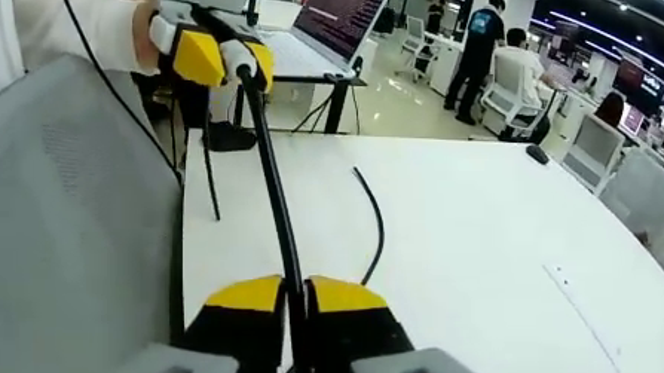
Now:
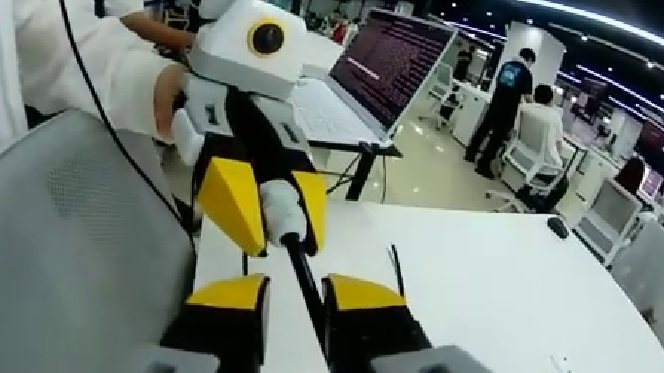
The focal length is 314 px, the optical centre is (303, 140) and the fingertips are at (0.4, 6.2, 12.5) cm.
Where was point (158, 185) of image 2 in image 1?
[142, 121]
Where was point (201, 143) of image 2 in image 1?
[174, 30]
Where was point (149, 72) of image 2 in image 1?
[126, 11]
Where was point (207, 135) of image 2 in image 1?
[178, 25]
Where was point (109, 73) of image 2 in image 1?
[93, 19]
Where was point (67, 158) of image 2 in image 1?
[61, 93]
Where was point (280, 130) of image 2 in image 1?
[235, 27]
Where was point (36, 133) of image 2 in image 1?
[31, 74]
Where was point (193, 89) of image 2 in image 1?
[164, 6]
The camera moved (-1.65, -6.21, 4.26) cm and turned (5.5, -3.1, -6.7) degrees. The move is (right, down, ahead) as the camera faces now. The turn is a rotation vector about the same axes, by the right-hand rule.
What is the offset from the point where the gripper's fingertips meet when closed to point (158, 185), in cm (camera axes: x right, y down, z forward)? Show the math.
Same point in image 1: (142, 121)
Lens distortion: too large to triangulate
Depth by eye ≈ 32.8 cm
Right of the camera ≈ -16.5 cm
Down from the camera ≈ 5.1 cm
From the fingertips = (right, down, depth) - fingertips = (-16.5, 5.1, 32.8) - (0.4, 6.2, 12.5) = (-16.9, -1.1, 20.3) cm
Would the fingertips close on that exact spot? no
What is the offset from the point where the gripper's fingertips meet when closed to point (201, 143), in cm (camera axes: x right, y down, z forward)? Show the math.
Same point in image 1: (174, 30)
Lens distortion: too large to triangulate
Depth by eye ≈ 15.1 cm
Right of the camera ≈ -5.1 cm
Down from the camera ≈ 0.2 cm
From the fingertips = (right, down, depth) - fingertips = (-5.1, 0.2, 15.1) - (0.4, 6.2, 12.5) = (-5.5, -6.0, 2.6) cm
Would the fingertips close on that exact spot? no
